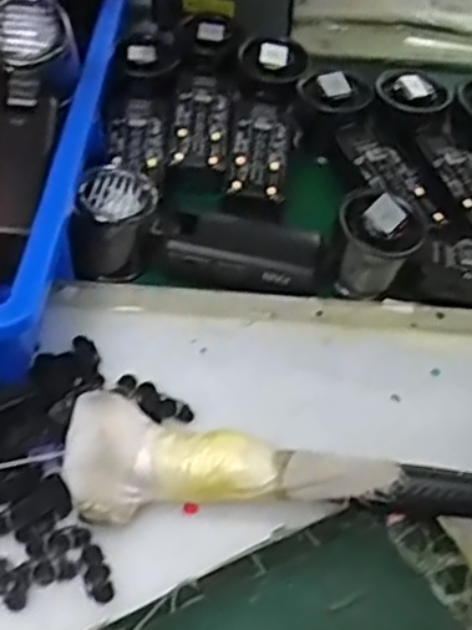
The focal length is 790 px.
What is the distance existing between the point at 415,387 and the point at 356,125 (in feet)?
0.778

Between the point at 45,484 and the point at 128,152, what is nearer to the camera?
the point at 45,484

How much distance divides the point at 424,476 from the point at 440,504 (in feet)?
0.049

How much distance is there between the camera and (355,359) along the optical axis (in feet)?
1.514

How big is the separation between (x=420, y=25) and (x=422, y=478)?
52.3 cm

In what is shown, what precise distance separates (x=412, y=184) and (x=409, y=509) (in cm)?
26.5

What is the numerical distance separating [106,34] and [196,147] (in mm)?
101

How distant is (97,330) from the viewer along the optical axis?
0.475 metres

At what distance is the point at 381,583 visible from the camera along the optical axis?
1.150 feet

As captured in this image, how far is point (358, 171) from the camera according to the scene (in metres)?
0.555

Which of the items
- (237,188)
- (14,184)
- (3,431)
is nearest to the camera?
(3,431)

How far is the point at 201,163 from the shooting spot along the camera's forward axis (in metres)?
0.574

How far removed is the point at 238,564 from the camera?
35.8 centimetres

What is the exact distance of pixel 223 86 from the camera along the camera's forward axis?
63.3cm

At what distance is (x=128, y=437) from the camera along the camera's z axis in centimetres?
37.8

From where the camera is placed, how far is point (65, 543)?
1.258ft

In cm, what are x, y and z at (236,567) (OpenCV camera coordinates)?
(0.0, 11.4, 35.7)

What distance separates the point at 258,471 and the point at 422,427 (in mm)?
117

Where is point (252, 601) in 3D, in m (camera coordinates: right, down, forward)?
(0.007, 0.125, 0.343)

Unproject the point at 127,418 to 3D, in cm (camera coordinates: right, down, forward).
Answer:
(-5.2, 5.0, 38.4)

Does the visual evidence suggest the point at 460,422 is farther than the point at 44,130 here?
No

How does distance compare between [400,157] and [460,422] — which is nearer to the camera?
[460,422]

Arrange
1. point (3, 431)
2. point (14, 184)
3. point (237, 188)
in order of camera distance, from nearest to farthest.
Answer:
point (3, 431) → point (14, 184) → point (237, 188)
